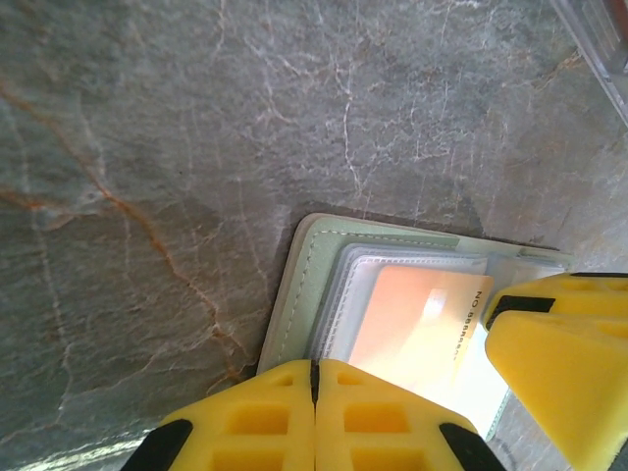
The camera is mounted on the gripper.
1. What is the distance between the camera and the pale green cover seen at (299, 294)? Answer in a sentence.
Relative to the camera, the pale green cover seen at (299, 294) sits at a depth of 8.8 cm.
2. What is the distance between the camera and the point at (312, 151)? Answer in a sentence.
Relative to the camera, the point at (312, 151) sits at a depth of 7.7 cm.
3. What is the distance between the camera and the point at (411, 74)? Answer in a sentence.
Relative to the camera, the point at (411, 74) sits at a depth of 8.4 cm.
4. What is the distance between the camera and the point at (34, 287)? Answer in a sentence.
Relative to the camera, the point at (34, 287) sits at a depth of 5.8 cm.
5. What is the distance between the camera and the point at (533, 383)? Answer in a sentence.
Relative to the camera, the point at (533, 383) sits at a depth of 10.2 cm.
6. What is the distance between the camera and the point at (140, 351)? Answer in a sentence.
Relative to the camera, the point at (140, 351) sits at a depth of 7.3 cm.
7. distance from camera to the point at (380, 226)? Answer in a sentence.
Relative to the camera, the point at (380, 226) sits at a depth of 9.5 cm.
